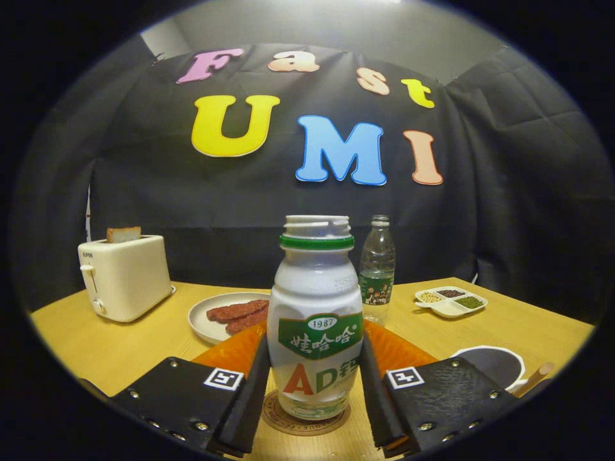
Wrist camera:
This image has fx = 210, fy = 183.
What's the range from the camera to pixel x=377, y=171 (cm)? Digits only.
75.3
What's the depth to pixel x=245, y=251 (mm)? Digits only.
674
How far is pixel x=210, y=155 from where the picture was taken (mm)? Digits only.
636
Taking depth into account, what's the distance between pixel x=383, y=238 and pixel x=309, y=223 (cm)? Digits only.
26.6
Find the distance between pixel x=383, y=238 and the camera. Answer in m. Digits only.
0.336
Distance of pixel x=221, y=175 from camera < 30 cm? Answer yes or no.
no
